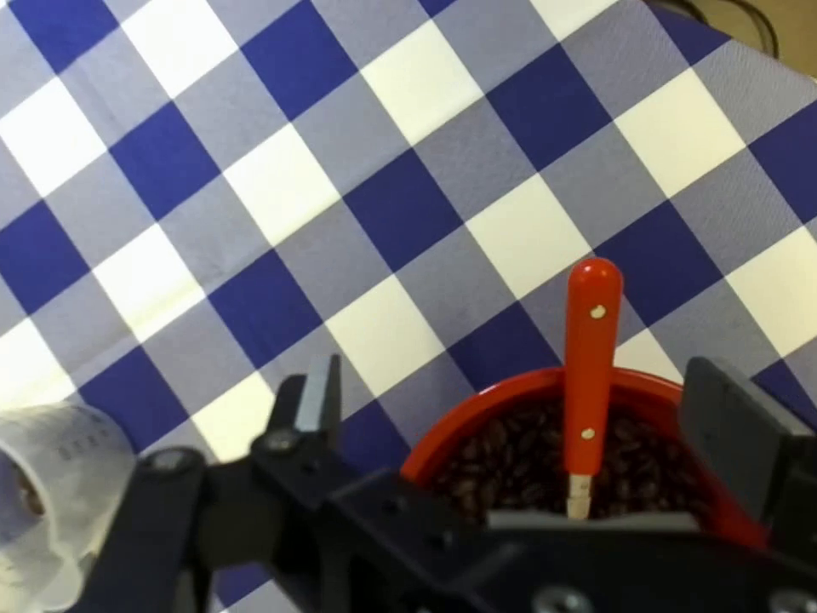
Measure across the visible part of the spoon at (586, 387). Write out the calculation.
True size ~ 1.5 cm
Endpoints: (565, 386), (609, 389)
Apparent size = sqrt((609 - 565)**2 + (389 - 386)**2) = 44 px
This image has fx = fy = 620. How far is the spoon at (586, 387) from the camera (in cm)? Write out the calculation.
Depth = focal length * true size / apparent size = 620 * 1.5 / 44 = 21.1 cm
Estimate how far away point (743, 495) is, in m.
0.14
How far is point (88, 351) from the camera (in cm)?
31.1
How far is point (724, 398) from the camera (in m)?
0.14
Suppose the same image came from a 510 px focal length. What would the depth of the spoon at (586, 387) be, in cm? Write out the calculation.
Depth = focal length * true size / apparent size = 510 * 1.5 / 44 = 17.4 cm
